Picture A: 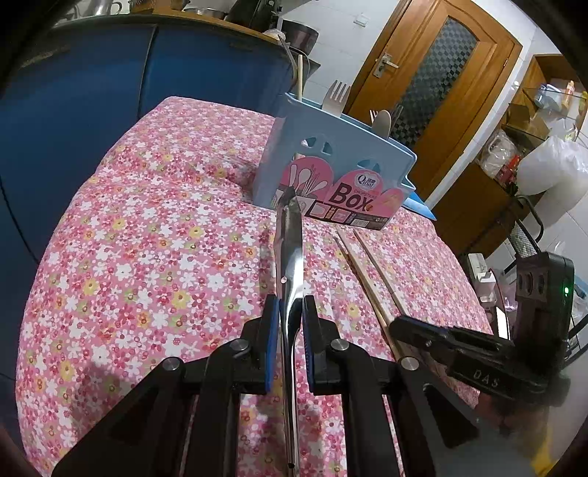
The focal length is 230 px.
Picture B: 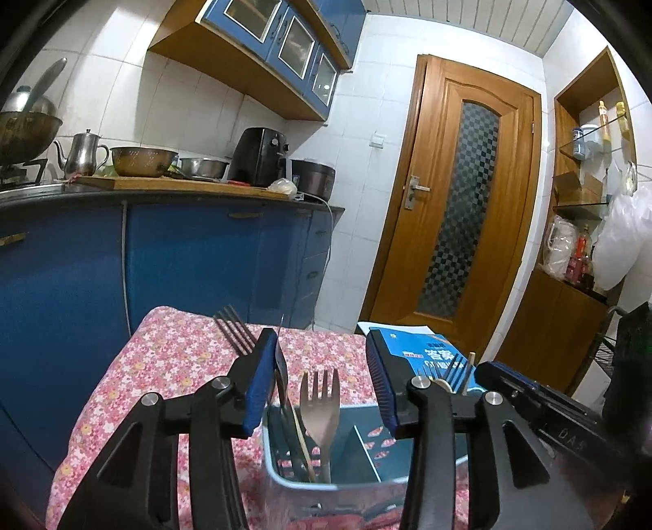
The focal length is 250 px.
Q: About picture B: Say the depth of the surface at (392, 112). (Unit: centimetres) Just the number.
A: 124.6
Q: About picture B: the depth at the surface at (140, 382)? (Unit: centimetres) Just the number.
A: 21.0
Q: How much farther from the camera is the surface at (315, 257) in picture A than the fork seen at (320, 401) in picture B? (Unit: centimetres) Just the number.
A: 6.7
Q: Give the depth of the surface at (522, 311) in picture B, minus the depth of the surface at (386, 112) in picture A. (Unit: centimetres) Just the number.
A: 83.8
